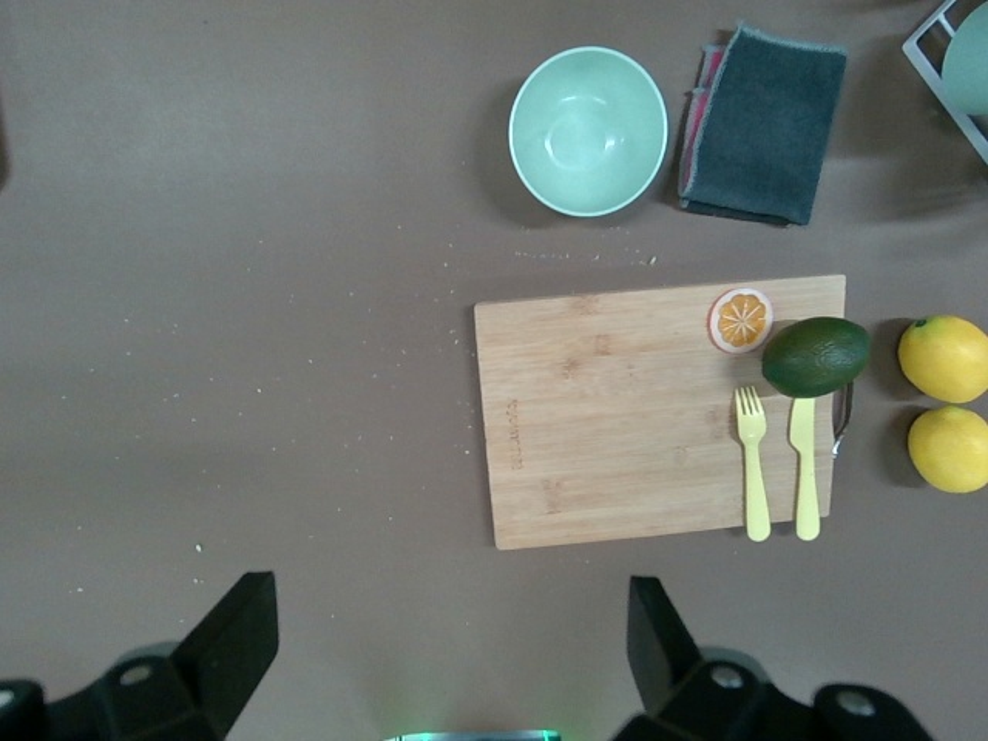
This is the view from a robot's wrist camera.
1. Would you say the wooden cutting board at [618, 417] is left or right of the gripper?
right
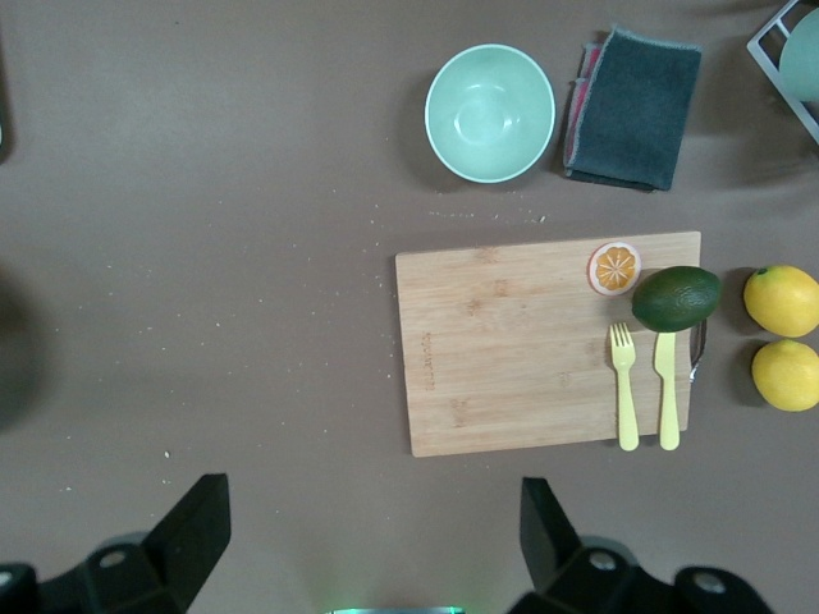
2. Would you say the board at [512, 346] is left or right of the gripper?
right
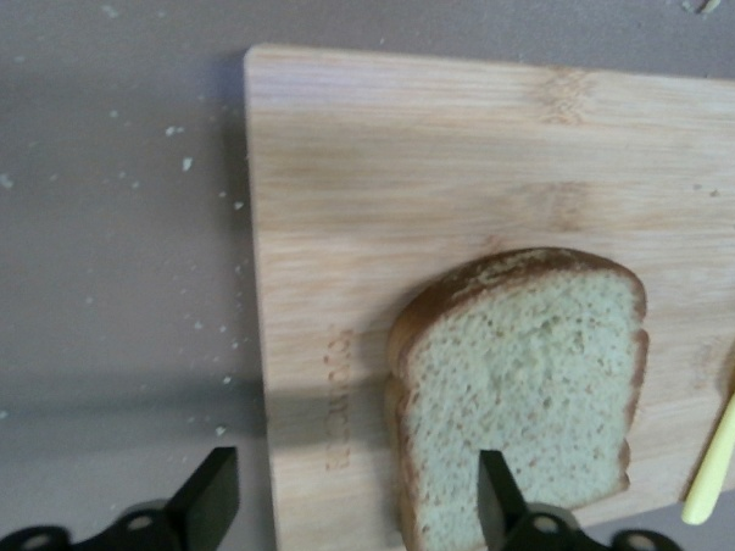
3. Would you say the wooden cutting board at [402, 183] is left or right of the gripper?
right
